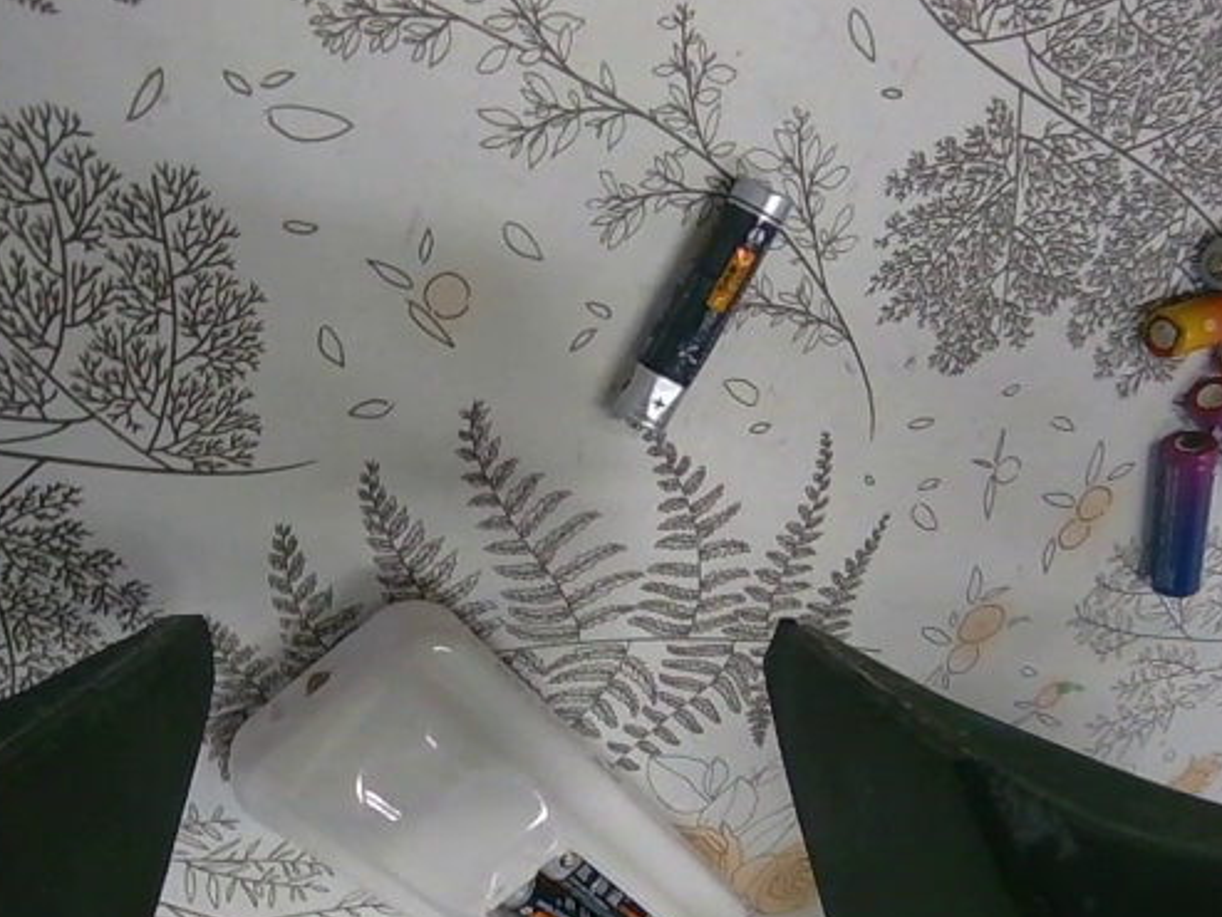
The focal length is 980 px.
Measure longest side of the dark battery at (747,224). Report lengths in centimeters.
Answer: 4.1cm
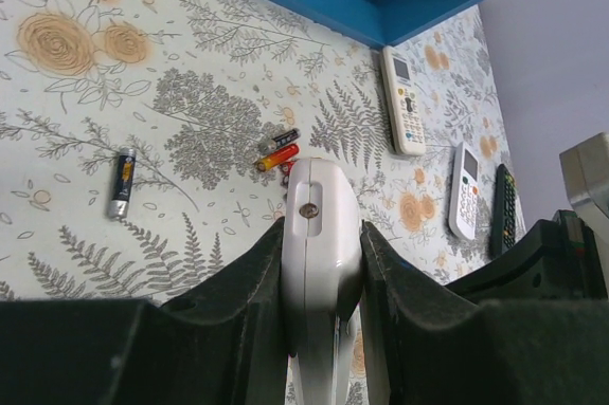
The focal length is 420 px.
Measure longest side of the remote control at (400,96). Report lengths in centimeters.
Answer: 13.1cm
